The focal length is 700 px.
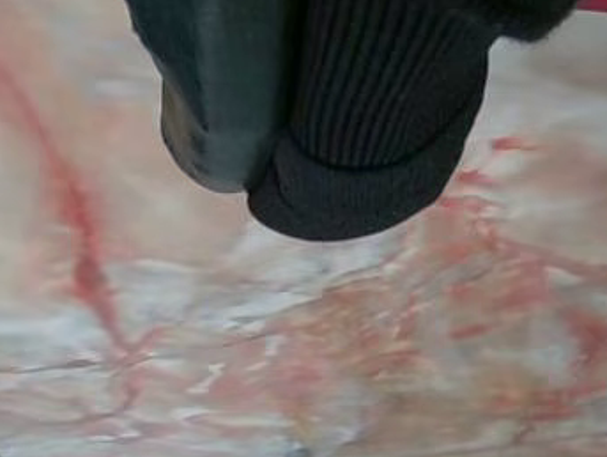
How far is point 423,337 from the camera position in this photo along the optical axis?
45.1 centimetres

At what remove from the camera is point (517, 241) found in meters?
0.332

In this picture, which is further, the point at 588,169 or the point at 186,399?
the point at 186,399

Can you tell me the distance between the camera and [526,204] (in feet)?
0.983

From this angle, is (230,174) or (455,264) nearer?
(230,174)

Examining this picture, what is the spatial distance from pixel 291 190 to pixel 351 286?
288mm

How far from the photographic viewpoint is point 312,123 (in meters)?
0.070

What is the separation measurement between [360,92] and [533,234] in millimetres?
278

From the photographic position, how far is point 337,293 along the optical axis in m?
0.374

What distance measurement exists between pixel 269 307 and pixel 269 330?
0.039m

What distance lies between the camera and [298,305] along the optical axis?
15.22 inches

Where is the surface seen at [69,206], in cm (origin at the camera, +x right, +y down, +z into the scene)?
(-9.0, -0.8, 26.8)

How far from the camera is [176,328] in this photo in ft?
1.337

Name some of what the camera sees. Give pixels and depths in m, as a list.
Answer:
- knit cuff (390, 84): 0.069 m

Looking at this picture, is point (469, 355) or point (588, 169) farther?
point (469, 355)

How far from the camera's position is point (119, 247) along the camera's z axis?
11.94 inches

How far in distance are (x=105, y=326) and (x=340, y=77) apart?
1.170 feet

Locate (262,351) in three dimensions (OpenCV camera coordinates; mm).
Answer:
(-26, 79, 458)
